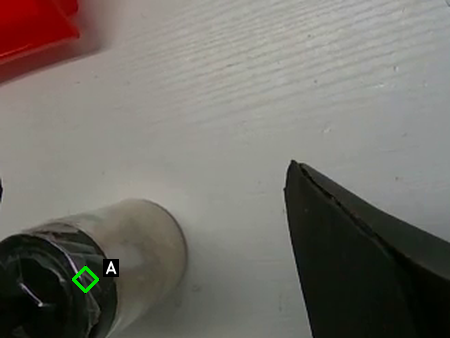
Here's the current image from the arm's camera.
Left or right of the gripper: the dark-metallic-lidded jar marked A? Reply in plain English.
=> Easy: left.
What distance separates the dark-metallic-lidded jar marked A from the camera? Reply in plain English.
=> That's 8.8 in.
